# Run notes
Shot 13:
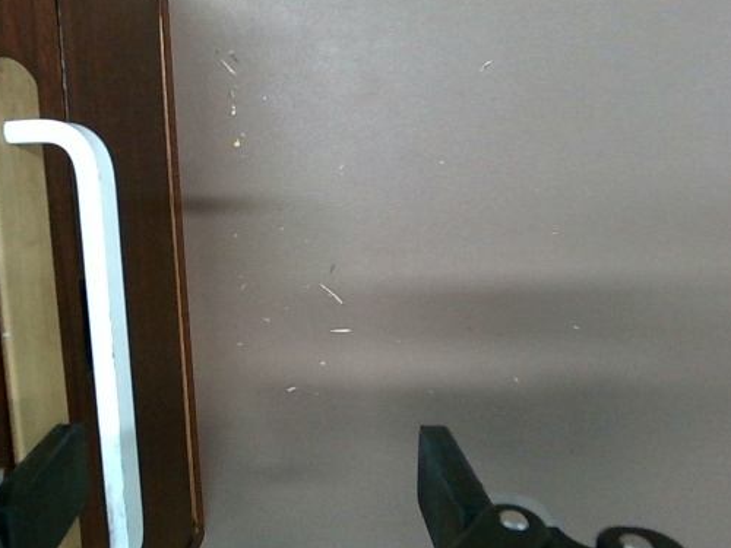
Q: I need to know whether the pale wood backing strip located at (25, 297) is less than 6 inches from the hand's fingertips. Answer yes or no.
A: Yes.
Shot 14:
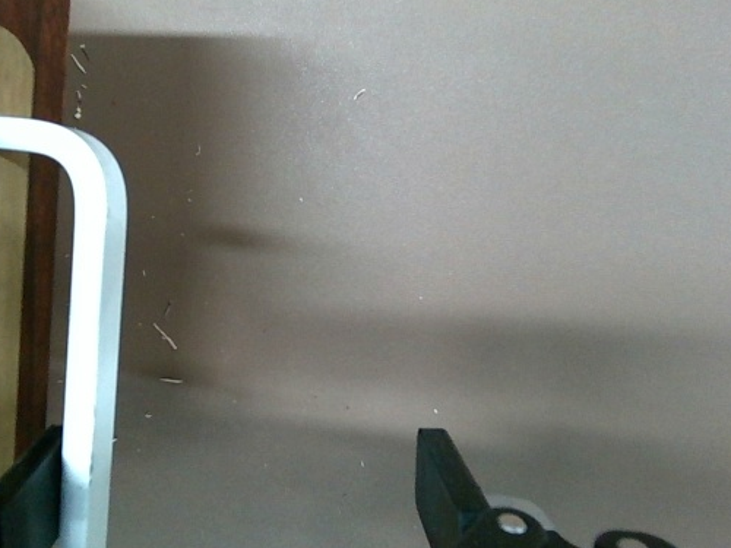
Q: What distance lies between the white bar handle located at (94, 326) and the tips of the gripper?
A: 2.5 inches.
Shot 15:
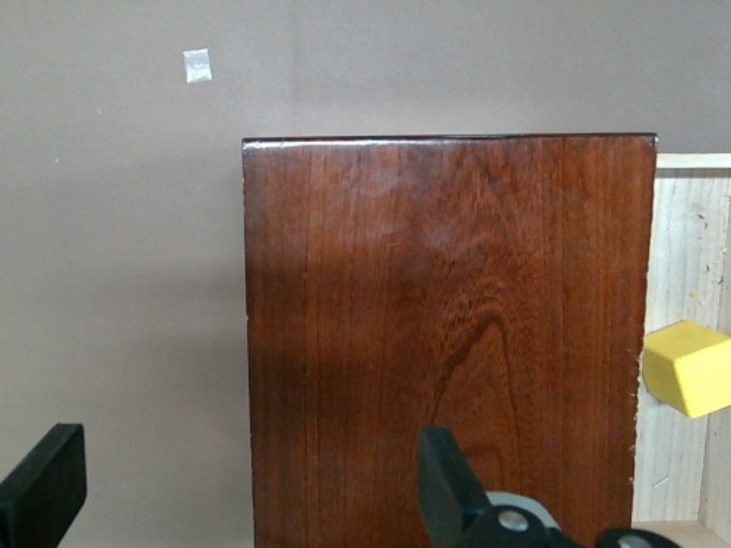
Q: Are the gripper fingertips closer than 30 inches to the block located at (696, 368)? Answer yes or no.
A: Yes.
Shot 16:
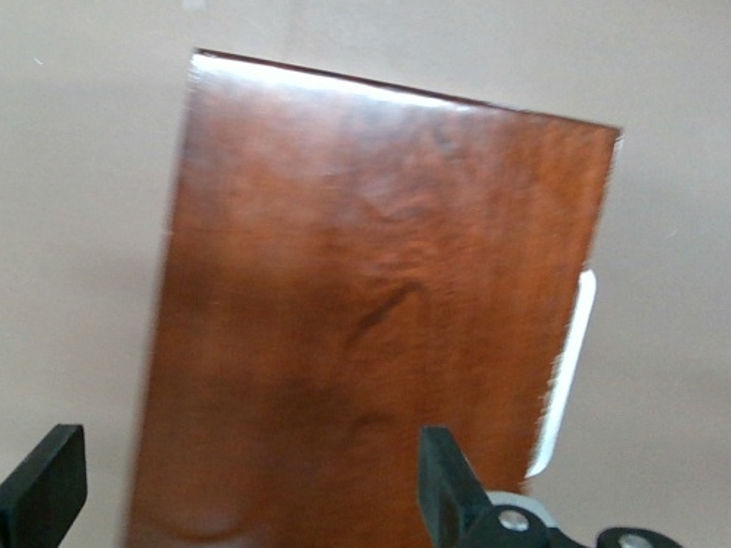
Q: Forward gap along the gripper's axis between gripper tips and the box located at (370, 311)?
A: 7.4 inches.
